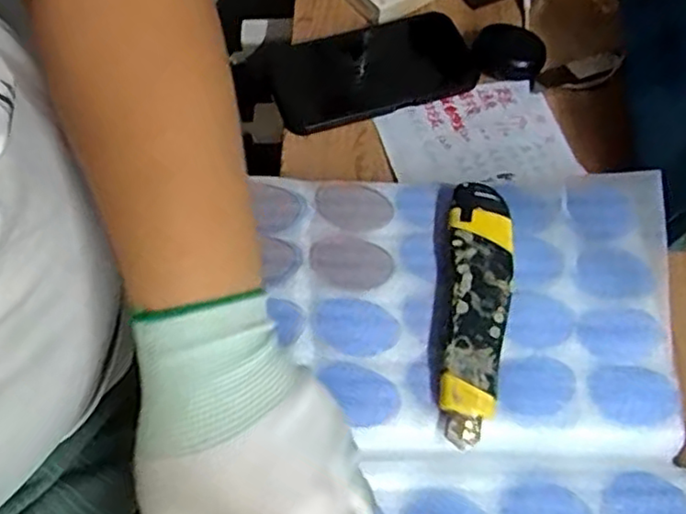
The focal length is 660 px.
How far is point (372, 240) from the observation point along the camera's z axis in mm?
420

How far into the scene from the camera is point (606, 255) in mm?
416

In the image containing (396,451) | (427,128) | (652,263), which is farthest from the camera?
(427,128)

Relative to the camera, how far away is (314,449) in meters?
0.281

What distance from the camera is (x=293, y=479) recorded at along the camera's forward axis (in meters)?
0.270

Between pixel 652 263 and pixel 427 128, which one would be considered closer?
pixel 652 263

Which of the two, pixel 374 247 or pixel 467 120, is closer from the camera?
pixel 374 247

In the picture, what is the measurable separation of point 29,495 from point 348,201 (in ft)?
0.831

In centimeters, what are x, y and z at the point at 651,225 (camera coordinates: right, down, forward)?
(18.7, -1.9, 40.7)

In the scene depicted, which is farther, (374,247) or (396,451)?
(374,247)

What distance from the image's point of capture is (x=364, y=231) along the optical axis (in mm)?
423

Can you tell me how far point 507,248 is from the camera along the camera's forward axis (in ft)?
1.353

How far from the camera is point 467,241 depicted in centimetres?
40.4

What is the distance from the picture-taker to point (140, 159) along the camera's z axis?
287 millimetres

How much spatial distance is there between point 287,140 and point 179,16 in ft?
0.733

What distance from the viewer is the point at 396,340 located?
396mm

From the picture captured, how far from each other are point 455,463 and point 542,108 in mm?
310

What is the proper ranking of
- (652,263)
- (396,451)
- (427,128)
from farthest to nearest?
(427,128), (652,263), (396,451)

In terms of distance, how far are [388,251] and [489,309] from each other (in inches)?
2.84

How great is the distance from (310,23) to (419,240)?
0.822ft

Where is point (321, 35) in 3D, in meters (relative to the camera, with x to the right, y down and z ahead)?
(-0.018, -0.191, 0.566)

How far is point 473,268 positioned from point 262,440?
18.1 cm

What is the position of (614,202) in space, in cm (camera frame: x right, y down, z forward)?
(16.6, -3.3, 40.9)
